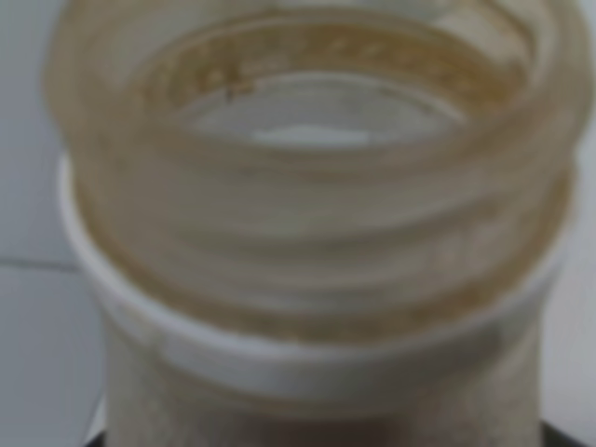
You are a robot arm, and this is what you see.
camera-to-surface at (20, 147) distance: 44 cm.
camera depth of the surface at (21, 74): 43 cm.
the surface at (76, 367) distance from viewpoint: 46 cm.
the surface at (15, 48) depth estimate: 43 cm.
distance from camera to the surface at (22, 264): 46 cm.
